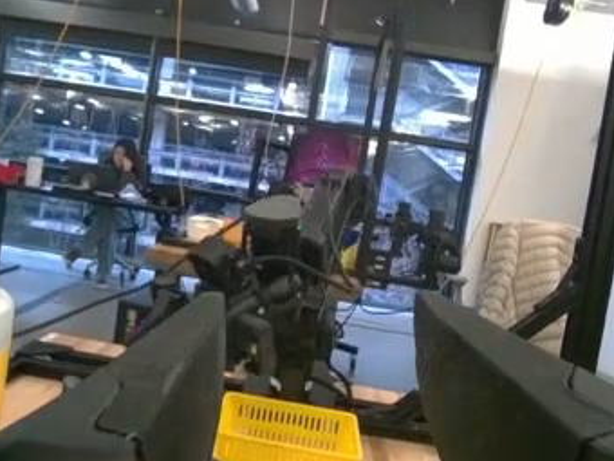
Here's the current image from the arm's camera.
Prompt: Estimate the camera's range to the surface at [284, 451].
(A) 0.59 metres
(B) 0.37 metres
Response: (A) 0.59 metres

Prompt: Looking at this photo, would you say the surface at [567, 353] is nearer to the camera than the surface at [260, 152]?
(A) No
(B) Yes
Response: (B) Yes

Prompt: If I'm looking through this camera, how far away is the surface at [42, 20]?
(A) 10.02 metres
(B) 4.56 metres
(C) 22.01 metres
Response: (B) 4.56 metres

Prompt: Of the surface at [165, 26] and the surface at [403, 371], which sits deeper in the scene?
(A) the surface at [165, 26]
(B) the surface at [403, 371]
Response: (A) the surface at [165, 26]

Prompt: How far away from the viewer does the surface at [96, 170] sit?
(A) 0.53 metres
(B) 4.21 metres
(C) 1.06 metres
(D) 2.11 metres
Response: (B) 4.21 metres

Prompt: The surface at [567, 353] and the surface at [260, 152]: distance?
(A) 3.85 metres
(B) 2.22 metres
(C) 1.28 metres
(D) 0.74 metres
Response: (A) 3.85 metres

